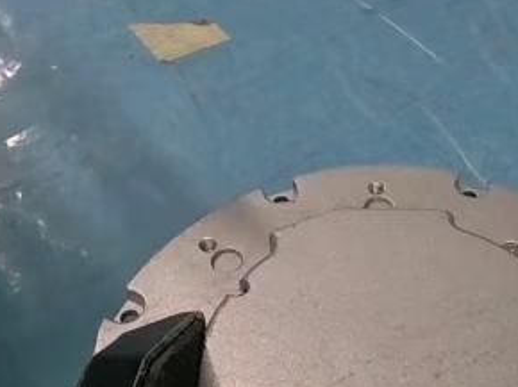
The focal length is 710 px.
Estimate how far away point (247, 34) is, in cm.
23.5
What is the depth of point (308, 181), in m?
0.122
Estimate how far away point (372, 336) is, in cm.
9.6
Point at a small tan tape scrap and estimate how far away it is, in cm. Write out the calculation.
Position in the image: (179, 41)
Endpoints: (142, 42), (229, 38)
Size in the image = √((229 − 142)² + (42 − 38)²) = 87 px
True size ≈ 2.9 cm
Depth = focal length × true size ÷ size in the image = 710 × 2.9 ÷ 87 = 23.7 cm
